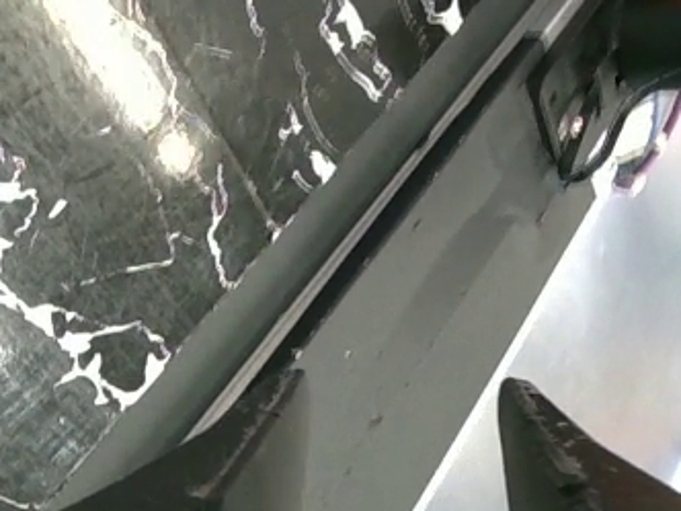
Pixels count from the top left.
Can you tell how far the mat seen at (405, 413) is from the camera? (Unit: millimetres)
367 millimetres
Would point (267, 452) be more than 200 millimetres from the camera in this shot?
nope
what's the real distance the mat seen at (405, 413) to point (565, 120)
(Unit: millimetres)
185 millimetres
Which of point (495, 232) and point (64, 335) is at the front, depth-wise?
point (64, 335)
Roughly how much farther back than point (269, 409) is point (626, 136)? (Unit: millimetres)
390 millimetres
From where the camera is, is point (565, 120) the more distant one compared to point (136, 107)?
yep
